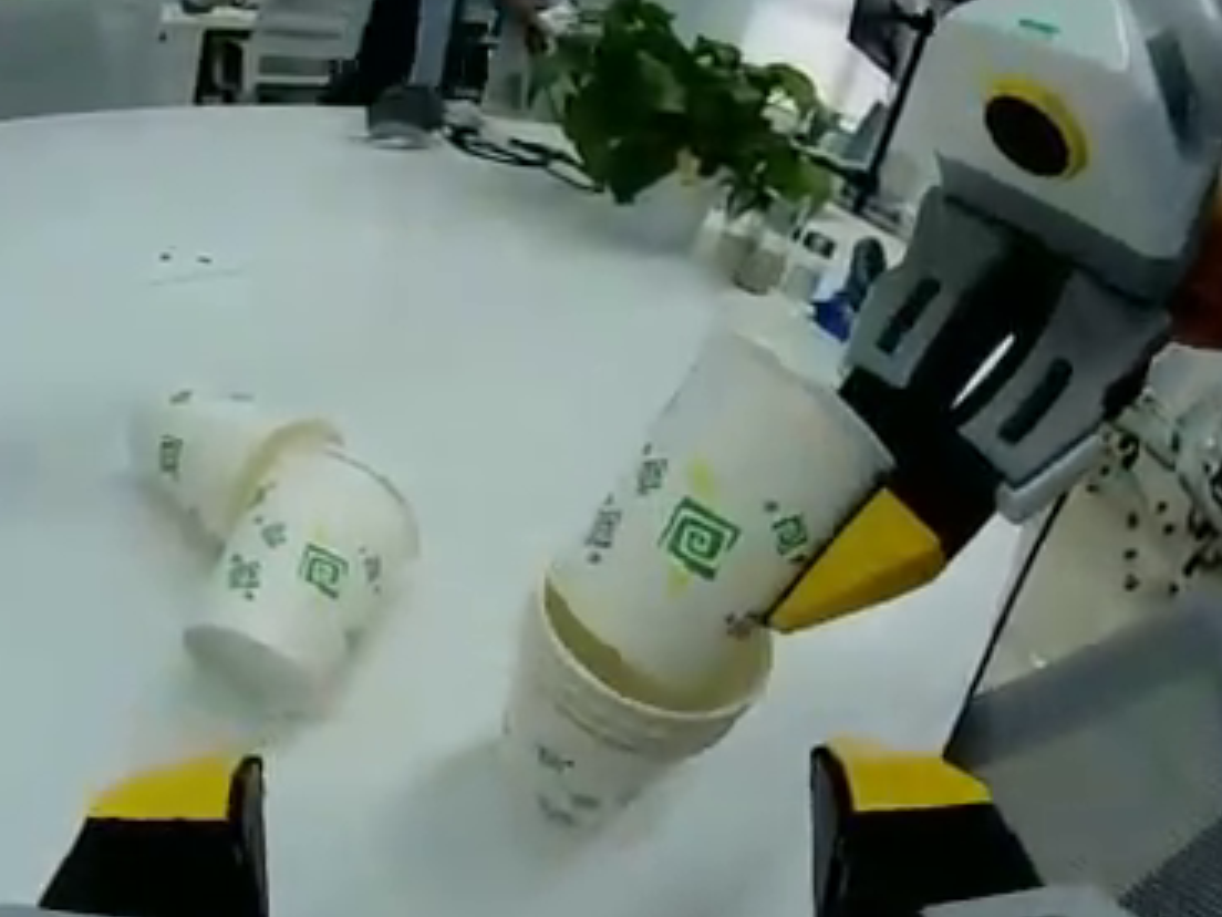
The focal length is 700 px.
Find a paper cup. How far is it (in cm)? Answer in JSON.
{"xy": [755, 466], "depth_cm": 16.7}
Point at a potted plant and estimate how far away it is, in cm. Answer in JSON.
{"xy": [682, 124], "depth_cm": 74.4}
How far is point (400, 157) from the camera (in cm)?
92.6
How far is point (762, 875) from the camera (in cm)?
23.0
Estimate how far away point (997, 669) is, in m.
1.665
